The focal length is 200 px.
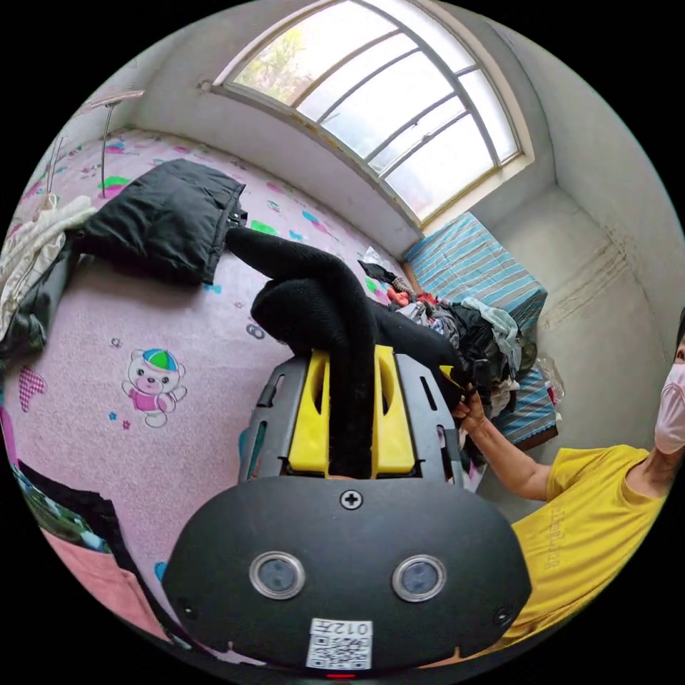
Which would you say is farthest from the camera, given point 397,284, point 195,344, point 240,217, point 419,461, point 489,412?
point 397,284

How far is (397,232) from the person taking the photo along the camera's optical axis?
2.191 meters

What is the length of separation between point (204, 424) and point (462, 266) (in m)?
2.332

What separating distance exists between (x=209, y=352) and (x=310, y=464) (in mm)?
432

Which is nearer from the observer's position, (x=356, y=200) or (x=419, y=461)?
(x=419, y=461)

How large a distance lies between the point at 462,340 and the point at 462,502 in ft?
3.898

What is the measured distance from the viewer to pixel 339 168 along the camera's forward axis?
4.753 feet

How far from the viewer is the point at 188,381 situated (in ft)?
1.050

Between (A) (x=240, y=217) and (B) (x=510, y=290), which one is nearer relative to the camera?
(A) (x=240, y=217)

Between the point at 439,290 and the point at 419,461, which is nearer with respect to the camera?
the point at 419,461

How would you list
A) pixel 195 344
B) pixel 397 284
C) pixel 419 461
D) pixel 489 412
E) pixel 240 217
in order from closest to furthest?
pixel 419 461 → pixel 195 344 → pixel 240 217 → pixel 489 412 → pixel 397 284

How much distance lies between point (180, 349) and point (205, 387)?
3.78 inches

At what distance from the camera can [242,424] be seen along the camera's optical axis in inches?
14.18

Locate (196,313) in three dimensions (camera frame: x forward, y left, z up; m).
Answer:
(0.389, 0.356, 0.083)

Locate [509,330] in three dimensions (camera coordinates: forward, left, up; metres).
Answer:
(1.037, -1.046, 0.120)

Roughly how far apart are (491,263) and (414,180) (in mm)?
1434

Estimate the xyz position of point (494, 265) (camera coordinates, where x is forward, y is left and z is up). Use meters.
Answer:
(1.554, -1.450, 0.823)

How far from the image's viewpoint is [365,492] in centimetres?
4.8

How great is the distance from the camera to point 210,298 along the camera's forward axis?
0.432m

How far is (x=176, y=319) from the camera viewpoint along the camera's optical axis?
1.133 ft

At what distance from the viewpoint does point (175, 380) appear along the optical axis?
0.977 feet

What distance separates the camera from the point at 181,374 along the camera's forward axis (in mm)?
314

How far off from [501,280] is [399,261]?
139.1 centimetres
